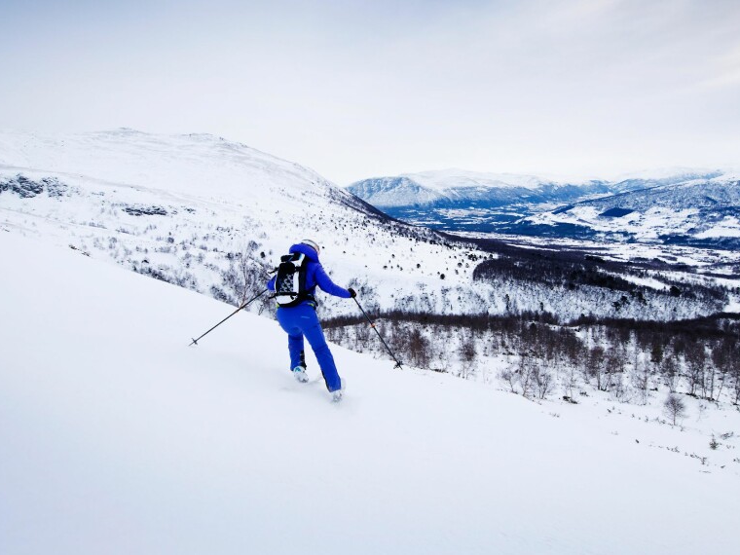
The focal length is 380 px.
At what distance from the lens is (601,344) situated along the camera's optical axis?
188ft

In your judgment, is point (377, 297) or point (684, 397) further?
point (377, 297)

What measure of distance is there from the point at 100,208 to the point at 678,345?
10478cm

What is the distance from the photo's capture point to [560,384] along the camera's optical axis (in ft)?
139

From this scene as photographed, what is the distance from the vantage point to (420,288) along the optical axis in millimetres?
78033

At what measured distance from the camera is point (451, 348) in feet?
177

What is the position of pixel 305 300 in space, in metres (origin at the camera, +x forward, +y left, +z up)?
(6.55, 1.03, -0.38)

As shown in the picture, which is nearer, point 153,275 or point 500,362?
point 500,362

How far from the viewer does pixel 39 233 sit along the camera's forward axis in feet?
174

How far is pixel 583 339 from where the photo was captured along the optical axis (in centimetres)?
5917

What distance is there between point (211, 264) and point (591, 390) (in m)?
58.1

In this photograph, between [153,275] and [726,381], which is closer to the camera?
[726,381]

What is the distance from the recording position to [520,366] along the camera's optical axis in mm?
44838

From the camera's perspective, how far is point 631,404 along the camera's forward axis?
36.0 m

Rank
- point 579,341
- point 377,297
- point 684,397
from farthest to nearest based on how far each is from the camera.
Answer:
1. point 377,297
2. point 579,341
3. point 684,397

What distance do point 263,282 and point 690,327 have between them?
3180 inches

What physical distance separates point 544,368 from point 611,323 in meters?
35.1

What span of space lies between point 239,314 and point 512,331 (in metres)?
58.2

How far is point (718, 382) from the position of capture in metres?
43.4

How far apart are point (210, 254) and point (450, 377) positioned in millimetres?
64371

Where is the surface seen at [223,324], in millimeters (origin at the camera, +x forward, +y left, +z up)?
(9188, 3252, -1078)

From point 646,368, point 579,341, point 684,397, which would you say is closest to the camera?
point 684,397

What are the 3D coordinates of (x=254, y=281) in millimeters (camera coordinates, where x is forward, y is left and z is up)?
(63209, 17703, -731)
